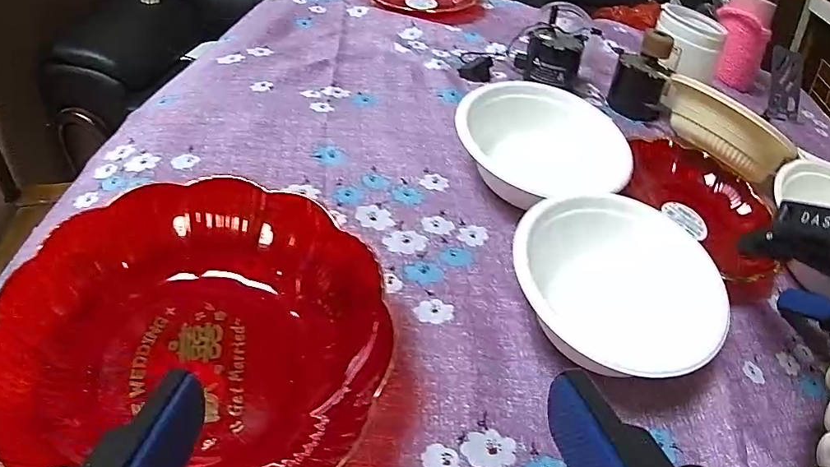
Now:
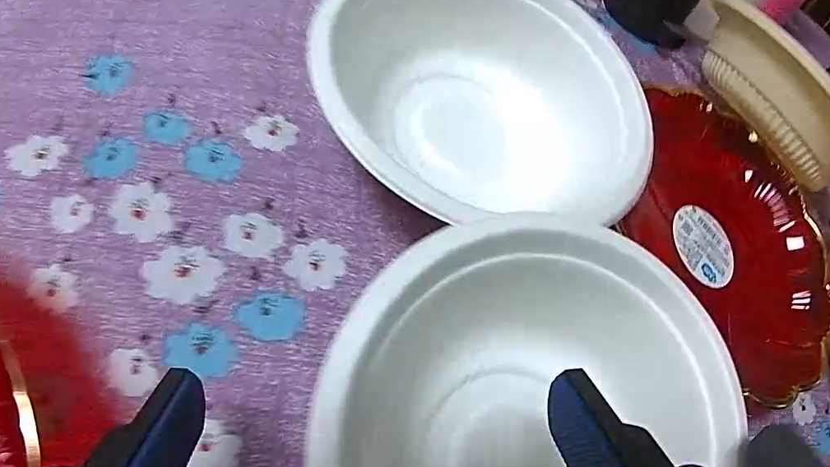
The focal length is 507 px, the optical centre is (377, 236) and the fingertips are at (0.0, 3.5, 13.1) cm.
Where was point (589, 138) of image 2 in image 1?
[603, 168]
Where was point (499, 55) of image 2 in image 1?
[547, 135]
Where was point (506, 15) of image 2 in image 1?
[548, 111]
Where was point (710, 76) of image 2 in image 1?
[677, 129]
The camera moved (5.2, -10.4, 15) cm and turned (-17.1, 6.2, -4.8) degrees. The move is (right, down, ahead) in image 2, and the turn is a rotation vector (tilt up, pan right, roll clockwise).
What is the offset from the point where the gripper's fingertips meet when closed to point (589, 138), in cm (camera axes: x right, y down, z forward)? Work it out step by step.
Same point in image 1: (603, 168)
Lens distortion: large, but it has little effect on this depth
With the camera's turn undone = (603, 168) rotated by (17.1, -6.2, 4.8) degrees = (567, 28)
Disparity in y = 28 - 138 = -110 px
Pixels from centre = 28 - 236 = -208 px
Depth = (focal length * move down - pixels from centre * move ahead) / disparity = (507 * (-10.4) - (-208) * 15) / (-110) = (-5272.8 - (-3120)) / (-110) = -2152.8 / (-110) = 19.6 cm
Right of the camera: about 8.8 cm
Down from the camera: about -4.1 cm
From the fingertips = (right, down, depth) - fingertips = (8.8, -4.1, 19.6) - (0.0, 3.5, 13.1) = (8.8, -7.6, 6.5) cm
Between the fingers? no
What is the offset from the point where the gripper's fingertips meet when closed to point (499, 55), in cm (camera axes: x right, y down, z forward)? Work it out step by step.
Same point in image 1: (547, 135)
Lens distortion: small
With the camera's turn undone = (547, 135) rotated by (17.1, -6.2, 4.8) degrees = (517, -17)
Disparity in y = -17 - 55 = -72 px
Pixels from centre = -17 - 236 = -253 px
Depth = (focal length * move down - pixels from centre * move ahead) / disparity = (507 * (-10.4) - (-253) * 15) / (-72) = (-5272.8 - (-3795)) / (-72) = -1477.8 / (-72) = 20.5 cm
Right of the camera: about 5.3 cm
Down from the camera: about -7.8 cm
From the fingertips = (right, down, depth) - fingertips = (5.3, -7.8, 20.5) - (0.0, 3.5, 13.1) = (5.3, -11.3, 7.4) cm
Between the fingers? no
